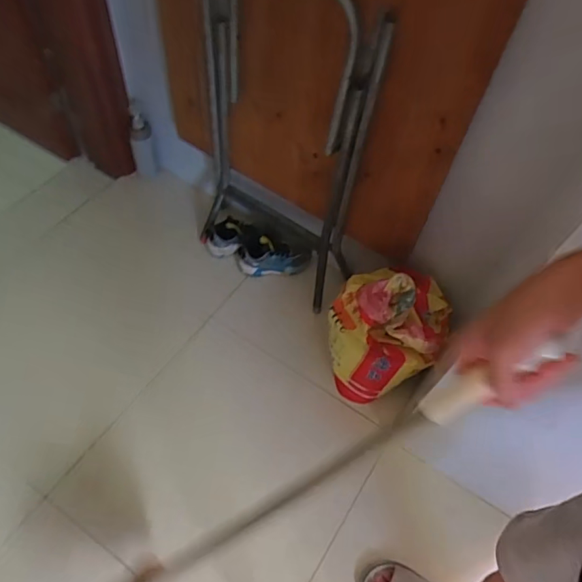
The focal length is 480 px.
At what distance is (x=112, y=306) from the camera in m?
1.662

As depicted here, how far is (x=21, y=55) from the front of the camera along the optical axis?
57.58 inches

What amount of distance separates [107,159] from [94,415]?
0.835m

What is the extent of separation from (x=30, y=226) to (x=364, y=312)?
47.09 inches

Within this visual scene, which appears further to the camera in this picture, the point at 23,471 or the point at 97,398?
the point at 97,398

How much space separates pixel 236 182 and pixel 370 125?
49.9cm

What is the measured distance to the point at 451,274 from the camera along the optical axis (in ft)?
4.160

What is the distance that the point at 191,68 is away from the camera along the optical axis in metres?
1.155

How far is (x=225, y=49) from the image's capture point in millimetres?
1044

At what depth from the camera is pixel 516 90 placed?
3.100 ft

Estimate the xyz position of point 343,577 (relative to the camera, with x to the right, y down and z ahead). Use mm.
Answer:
(114, 623, 1041)

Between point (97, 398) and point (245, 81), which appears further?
point (97, 398)

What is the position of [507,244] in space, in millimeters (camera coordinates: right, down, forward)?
(550, -117, 1225)

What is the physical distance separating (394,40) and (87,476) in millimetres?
1097

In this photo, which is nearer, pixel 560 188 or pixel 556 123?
pixel 556 123

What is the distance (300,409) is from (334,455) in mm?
152

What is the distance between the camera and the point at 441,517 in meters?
1.093

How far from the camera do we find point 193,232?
1.663m

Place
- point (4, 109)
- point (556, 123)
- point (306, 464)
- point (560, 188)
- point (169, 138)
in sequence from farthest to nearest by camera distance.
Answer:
point (4, 109)
point (169, 138)
point (306, 464)
point (560, 188)
point (556, 123)

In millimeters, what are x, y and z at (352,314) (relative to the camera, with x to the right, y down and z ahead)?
(149, 57, 1169)

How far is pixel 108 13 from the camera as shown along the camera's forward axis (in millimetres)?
1278

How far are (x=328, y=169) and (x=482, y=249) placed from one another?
45.5 cm

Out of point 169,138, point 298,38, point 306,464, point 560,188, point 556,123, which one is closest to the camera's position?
point 298,38
